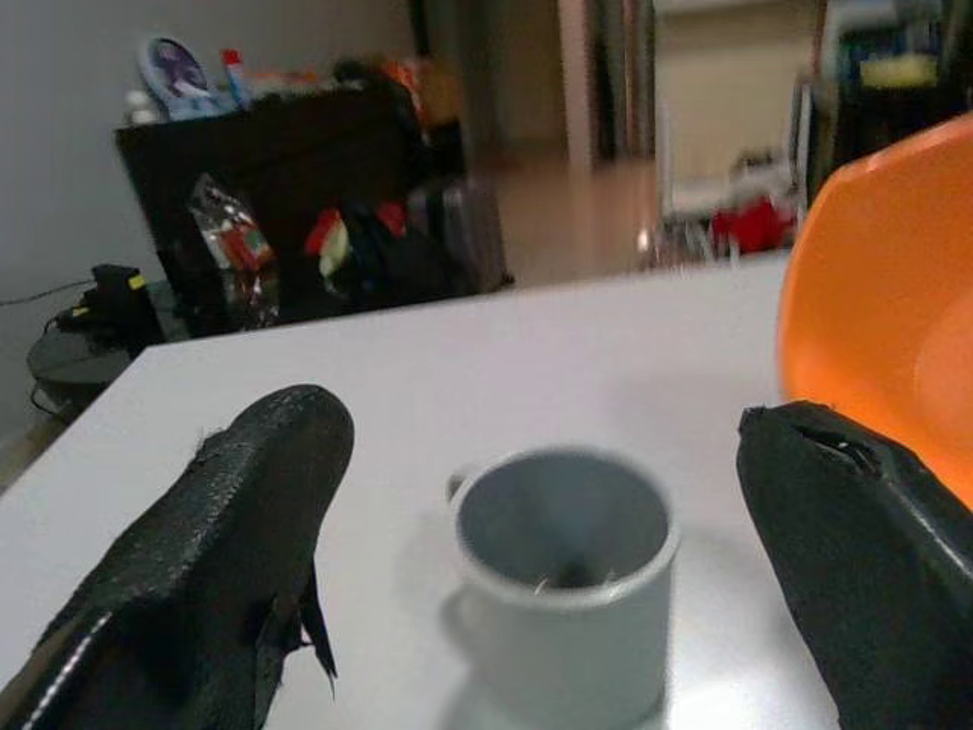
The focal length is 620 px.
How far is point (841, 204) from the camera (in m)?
0.22
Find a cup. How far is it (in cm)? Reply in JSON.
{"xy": [566, 540], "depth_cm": 26.5}
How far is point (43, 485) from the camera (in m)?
0.42
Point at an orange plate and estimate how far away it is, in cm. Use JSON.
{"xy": [876, 304], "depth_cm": 23.2}
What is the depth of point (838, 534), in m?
0.08
